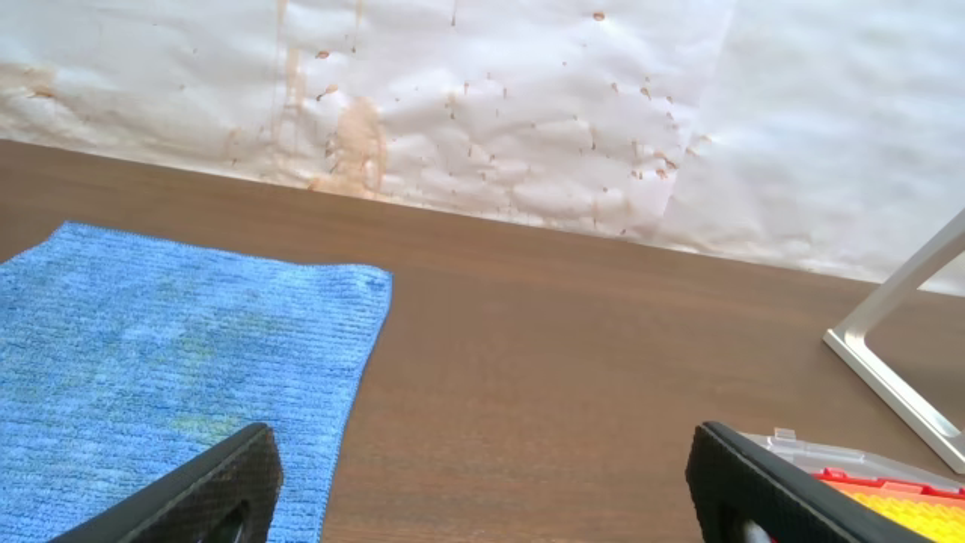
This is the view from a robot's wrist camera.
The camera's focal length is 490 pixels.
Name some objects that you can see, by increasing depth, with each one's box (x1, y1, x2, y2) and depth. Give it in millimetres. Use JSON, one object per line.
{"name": "blue cloth", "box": [0, 223, 392, 543], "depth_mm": 316}
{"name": "clear plastic case", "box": [743, 428, 962, 492], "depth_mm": 353}
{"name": "white metal stand", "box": [823, 211, 965, 474], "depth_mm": 480}

